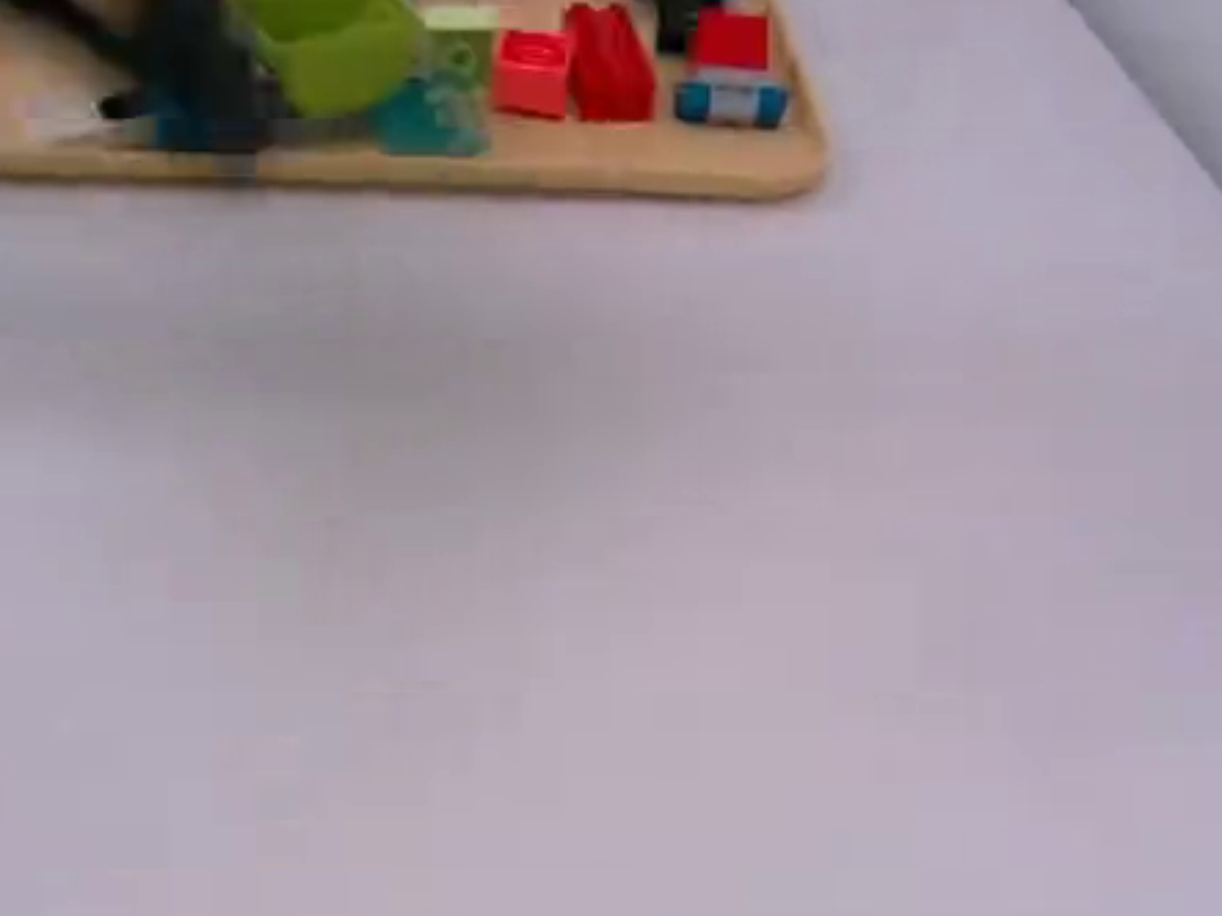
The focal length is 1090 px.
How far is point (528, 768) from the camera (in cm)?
28.6
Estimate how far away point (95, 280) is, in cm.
39.5
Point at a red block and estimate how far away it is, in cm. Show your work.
Position in the image: (611, 59)
Edges: (572, 62), (652, 62)
Size in the image = 652 - 572 = 80 px
True size ≈ 3.5 cm
Distance from the camera = focal length × true size / size in the image = 1090 × 3.5 / 80 = 47.7 cm
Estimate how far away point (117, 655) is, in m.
0.30
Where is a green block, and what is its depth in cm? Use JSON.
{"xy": [321, 9], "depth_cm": 45.7}
